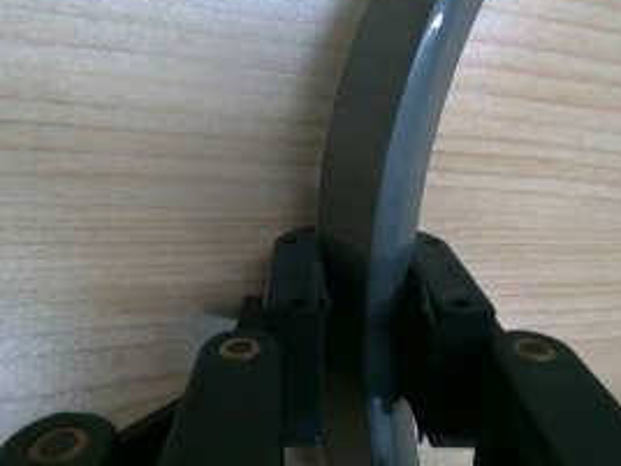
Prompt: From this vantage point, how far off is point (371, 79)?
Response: About 0.084 meters.

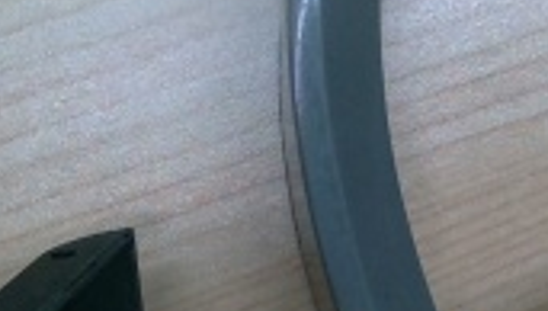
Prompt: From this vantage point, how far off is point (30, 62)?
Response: About 0.114 meters.

